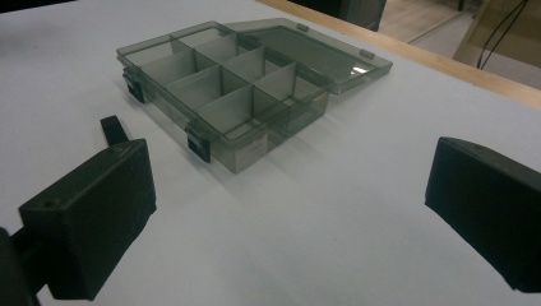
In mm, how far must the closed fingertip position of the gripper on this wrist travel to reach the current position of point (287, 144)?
153

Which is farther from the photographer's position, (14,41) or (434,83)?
(14,41)

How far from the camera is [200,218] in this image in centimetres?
20.4

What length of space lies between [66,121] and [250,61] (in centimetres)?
19.7

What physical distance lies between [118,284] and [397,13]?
2816 mm

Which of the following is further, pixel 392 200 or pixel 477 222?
pixel 392 200

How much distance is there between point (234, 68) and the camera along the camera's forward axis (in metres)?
0.297

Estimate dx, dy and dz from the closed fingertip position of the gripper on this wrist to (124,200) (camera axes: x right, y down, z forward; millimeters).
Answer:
(-47, 6, -40)

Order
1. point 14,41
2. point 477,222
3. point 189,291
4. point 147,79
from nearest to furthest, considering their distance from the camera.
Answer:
1. point 477,222
2. point 189,291
3. point 147,79
4. point 14,41

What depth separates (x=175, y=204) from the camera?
21.2 centimetres

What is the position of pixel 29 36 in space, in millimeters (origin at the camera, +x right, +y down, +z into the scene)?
(-350, -170, 402)

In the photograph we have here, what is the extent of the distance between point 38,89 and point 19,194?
0.515 ft

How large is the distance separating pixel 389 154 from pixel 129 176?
23.8cm

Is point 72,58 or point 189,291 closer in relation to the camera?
point 189,291

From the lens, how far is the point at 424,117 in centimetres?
30.0

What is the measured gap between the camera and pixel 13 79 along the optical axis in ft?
1.054

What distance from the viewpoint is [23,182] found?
0.719 feet

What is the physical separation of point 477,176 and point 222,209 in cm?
17.0

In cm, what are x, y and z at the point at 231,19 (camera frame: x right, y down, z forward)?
(-6.5, -22.6, 47.0)

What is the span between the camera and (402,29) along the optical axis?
83.55 inches

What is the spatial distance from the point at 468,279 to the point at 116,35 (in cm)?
50.7

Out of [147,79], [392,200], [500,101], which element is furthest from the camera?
[500,101]

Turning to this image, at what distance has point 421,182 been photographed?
0.237 metres

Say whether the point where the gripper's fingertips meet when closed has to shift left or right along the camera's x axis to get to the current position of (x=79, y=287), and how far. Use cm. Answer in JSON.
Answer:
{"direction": "left", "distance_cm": 4.9}

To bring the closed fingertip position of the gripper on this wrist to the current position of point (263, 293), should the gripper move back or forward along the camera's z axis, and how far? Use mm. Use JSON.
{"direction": "forward", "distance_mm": 58}

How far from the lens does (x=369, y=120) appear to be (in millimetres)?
294

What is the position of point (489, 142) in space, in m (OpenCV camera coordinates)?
(0.218, -0.011, 0.274)
